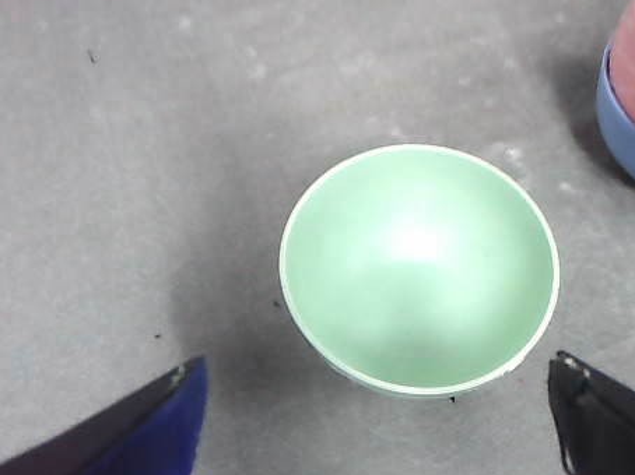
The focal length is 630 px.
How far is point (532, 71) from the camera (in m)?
0.52
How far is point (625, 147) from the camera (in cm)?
42.2
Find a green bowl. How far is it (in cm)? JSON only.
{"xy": [420, 260], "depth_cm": 41.7}
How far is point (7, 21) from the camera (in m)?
0.53
